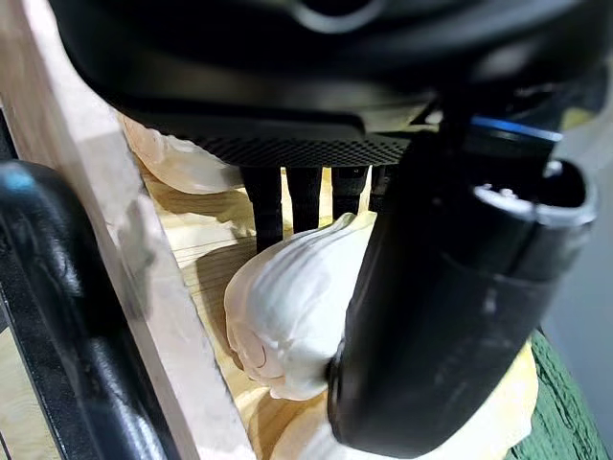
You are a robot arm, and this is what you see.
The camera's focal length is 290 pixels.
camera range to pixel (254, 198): 12.5 cm
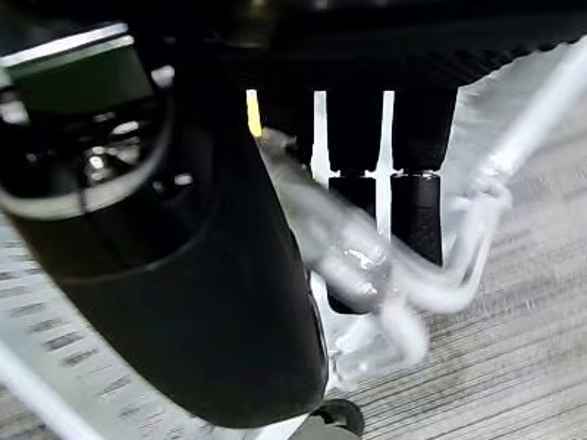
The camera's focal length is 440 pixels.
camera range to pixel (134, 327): 6.6 cm
